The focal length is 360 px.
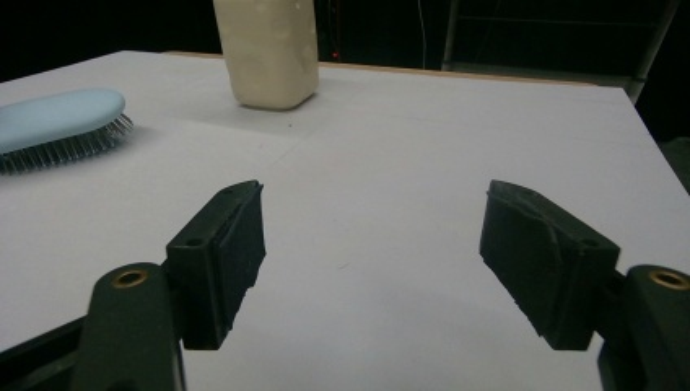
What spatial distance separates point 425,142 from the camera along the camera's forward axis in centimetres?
30.4

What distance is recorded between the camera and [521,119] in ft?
1.106

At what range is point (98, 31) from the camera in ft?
4.215

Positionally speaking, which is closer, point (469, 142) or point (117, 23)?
point (469, 142)

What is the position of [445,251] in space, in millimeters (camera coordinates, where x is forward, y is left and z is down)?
(196, -56, 31)

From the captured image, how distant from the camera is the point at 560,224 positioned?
0.076 meters

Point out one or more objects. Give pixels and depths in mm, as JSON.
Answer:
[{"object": "hairbrush", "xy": [57, 119], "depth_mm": 290}]

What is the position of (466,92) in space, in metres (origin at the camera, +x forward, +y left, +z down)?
(0.407, -0.141, -0.119)

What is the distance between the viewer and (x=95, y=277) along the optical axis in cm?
18.8

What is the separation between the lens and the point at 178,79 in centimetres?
49.8

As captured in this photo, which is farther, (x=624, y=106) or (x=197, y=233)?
(x=624, y=106)

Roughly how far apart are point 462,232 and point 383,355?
9.3cm

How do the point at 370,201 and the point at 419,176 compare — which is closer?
the point at 370,201

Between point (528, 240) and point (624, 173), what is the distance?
23.5 cm

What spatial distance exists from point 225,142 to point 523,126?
272 millimetres

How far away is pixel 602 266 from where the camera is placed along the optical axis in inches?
2.69

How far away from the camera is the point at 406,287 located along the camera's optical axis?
0.176 meters

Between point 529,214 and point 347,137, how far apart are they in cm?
24.6
